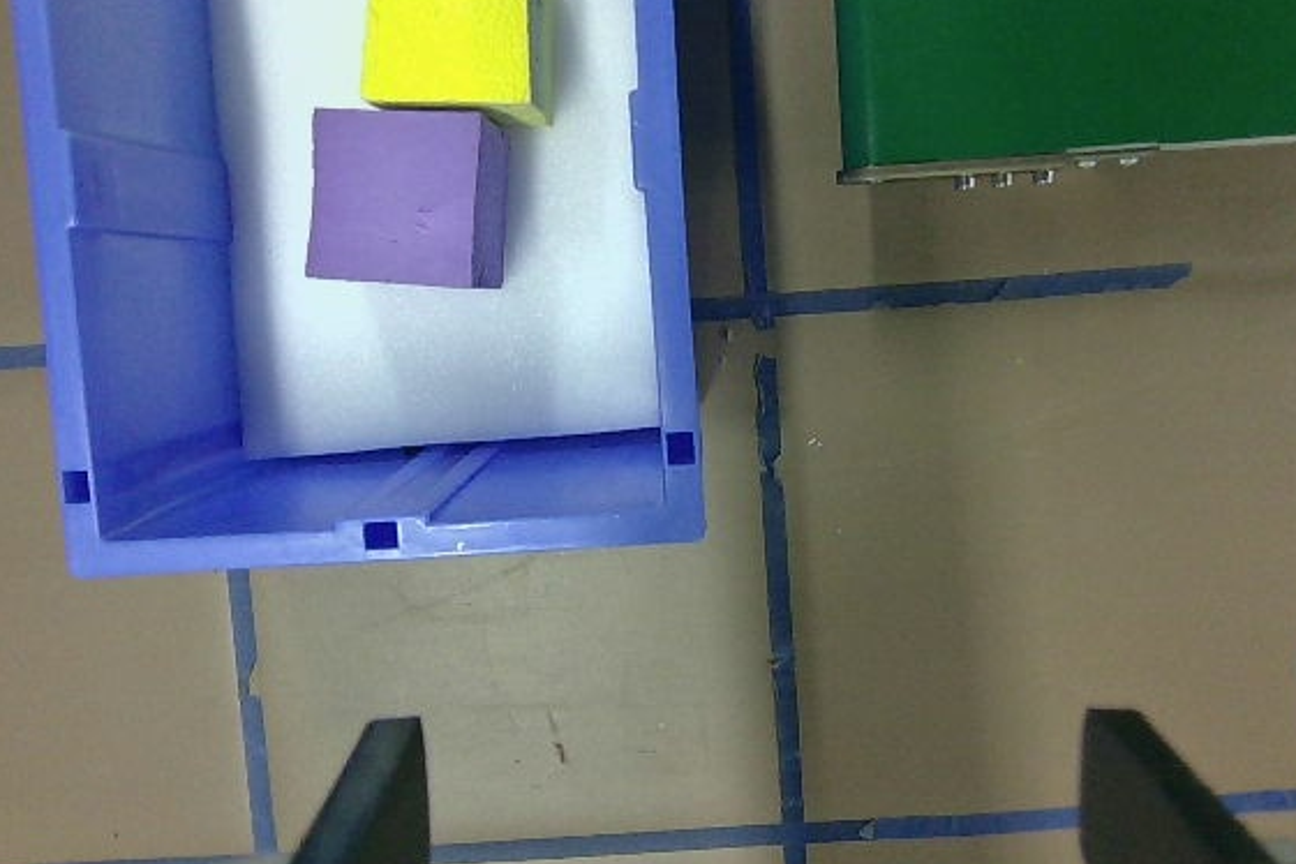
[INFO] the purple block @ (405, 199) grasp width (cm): 7
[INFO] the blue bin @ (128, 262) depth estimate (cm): 37
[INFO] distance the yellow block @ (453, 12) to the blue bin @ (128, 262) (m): 0.14
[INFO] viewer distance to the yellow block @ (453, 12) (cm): 37
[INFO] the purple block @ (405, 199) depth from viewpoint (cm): 37
